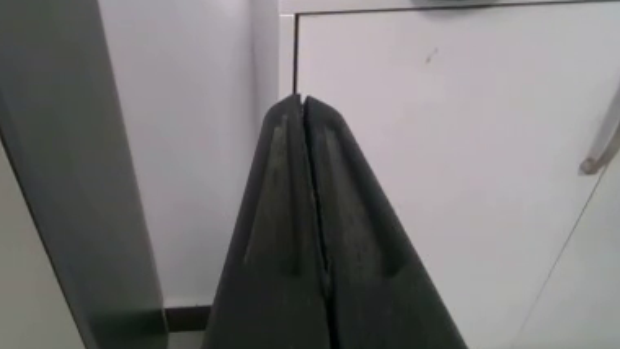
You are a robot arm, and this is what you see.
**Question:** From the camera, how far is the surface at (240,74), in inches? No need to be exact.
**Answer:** 27 in

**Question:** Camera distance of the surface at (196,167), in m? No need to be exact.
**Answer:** 0.79 m

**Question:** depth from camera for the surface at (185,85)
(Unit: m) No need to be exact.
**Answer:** 0.68 m

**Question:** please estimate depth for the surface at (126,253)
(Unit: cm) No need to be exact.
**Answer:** 71 cm

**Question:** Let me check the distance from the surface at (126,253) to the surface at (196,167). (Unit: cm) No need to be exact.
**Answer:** 16 cm

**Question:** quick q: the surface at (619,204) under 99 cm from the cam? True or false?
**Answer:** true

